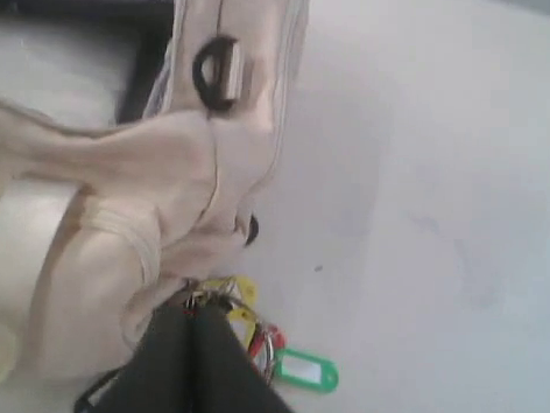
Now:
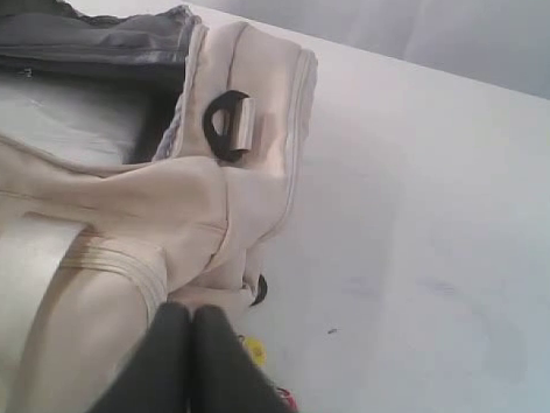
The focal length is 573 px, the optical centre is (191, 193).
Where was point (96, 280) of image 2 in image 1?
[94, 239]
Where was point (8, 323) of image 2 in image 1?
[14, 286]
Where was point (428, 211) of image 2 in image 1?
[416, 141]
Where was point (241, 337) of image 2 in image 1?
[233, 272]
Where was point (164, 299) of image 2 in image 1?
[159, 251]
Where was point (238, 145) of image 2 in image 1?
[228, 94]
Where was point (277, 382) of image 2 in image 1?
[266, 316]
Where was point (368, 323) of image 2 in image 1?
[353, 255]
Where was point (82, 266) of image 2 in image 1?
[80, 225]
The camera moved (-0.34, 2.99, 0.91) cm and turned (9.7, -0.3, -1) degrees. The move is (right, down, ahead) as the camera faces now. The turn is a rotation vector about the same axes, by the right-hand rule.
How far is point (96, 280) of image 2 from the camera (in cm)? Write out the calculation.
Same point in image 1: (94, 239)
Lens distortion: small
Corrected for the turn = (94, 239) rotated by (-9.7, 0.3, 1) degrees = (93, 337)
Disparity in y = 337 − 280 = 57 px
Pixels from centre = 337 − 193 = 144 px
Depth = (focal length × move down − pixels from centre × move ahead) / disparity = (573 × 2.99 − 144 × 0.91) / 57 = (1713.27 − 131.04) / 57 = 1582.23 / 57 = 27.8 cm
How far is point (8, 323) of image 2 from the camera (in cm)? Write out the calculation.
Same point in image 1: (14, 286)
Lens distortion: small
Corrected for the turn = (14, 286) rotated by (-9.7, 0.3, 1) degrees = (7, 386)
Disparity in y = 386 − 323 = 63 px
Pixels from centre = 386 − 193 = 193 px
Depth = (focal length × move down − pixels from centre × move ahead) / disparity = (573 × 2.99 − 193 × 0.91) / 63 = (1713.27 − 175.63) / 63 = 1537.64 / 63 = 24.4 cm
